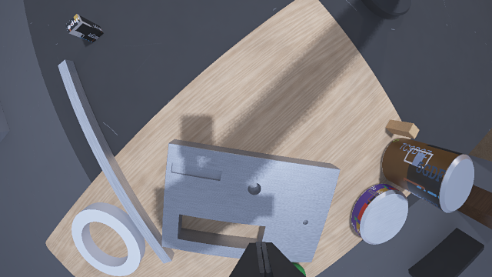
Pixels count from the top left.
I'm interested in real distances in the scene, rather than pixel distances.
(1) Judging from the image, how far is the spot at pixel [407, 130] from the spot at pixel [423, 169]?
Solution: 5.5 centimeters
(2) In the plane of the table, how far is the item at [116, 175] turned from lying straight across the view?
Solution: 64 deg
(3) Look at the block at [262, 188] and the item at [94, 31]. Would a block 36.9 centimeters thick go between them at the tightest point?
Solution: No
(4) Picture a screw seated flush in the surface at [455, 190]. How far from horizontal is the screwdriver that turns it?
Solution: 90 deg
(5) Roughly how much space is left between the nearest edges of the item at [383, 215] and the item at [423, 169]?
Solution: 0.5 centimeters
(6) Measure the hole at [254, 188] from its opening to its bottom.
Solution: 2.3 centimeters
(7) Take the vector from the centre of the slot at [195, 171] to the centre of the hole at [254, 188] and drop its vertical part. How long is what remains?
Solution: 6.7 centimeters
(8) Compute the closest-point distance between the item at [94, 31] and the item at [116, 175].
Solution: 3.9 centimeters
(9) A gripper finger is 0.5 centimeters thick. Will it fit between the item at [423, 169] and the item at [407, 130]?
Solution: Yes
